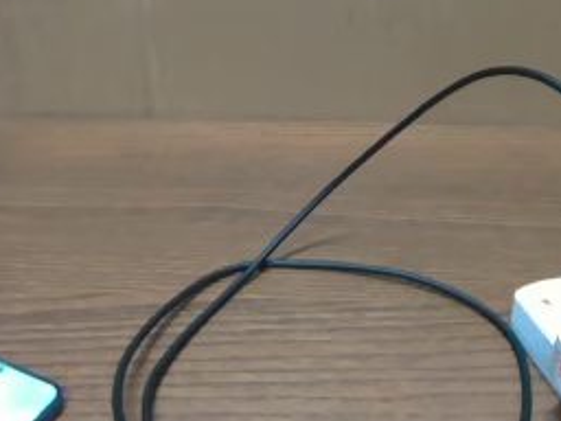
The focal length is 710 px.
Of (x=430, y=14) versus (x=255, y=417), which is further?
(x=430, y=14)

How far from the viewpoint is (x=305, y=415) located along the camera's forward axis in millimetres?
338

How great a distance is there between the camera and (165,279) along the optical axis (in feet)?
1.42

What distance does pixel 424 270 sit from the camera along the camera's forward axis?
0.43 m

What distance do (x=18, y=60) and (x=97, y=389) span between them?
380mm

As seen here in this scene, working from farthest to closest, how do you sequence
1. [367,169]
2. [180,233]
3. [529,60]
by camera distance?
[529,60]
[367,169]
[180,233]

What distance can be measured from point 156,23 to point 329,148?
183 mm

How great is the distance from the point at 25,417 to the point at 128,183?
0.23 m

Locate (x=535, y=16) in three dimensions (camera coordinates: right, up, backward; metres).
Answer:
(0.211, 0.160, -0.562)

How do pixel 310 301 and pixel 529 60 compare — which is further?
pixel 529 60

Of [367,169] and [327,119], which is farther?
[327,119]

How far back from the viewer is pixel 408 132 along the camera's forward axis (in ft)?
1.98

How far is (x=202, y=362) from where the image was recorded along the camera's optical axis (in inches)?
14.60

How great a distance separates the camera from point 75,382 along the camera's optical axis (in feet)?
1.19

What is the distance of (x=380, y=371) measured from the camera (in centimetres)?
36.1

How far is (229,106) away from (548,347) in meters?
0.38

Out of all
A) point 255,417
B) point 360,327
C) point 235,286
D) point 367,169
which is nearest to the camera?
point 255,417

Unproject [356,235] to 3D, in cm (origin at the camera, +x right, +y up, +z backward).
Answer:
(5.0, -1.6, -46.6)

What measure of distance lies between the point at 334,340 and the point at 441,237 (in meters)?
0.12

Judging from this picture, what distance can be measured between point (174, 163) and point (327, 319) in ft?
0.73

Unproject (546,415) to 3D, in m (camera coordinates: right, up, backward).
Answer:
(0.124, -0.095, -0.331)

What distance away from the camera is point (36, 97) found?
650 mm

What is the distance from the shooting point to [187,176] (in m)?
0.54
